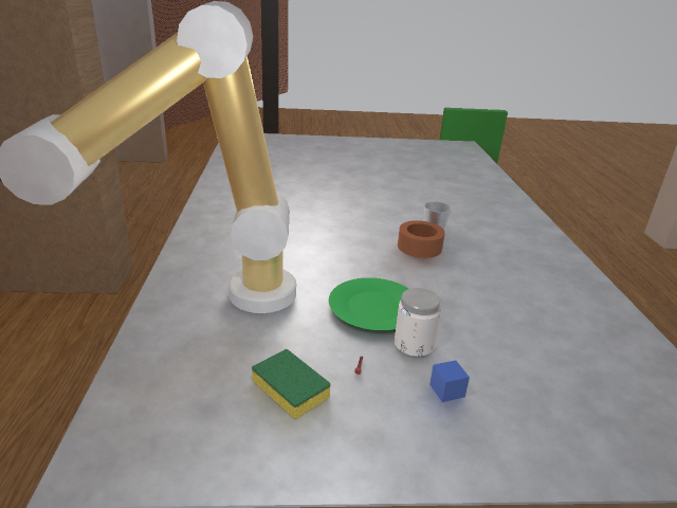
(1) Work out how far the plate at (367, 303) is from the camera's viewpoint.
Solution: Seen from the camera, the plate at (367, 303) lies at a depth of 1072 mm.
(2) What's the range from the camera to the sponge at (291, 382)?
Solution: The sponge at (291, 382) appears at a camera distance of 817 mm.
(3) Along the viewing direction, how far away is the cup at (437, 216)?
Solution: From the viewpoint of this photo, the cup at (437, 216) is 1330 mm away.
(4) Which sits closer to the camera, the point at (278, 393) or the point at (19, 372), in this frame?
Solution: For the point at (278, 393) versus the point at (19, 372), closer to the camera is the point at (278, 393).
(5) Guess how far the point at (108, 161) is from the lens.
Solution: The point at (108, 161) sits 2071 mm from the camera.
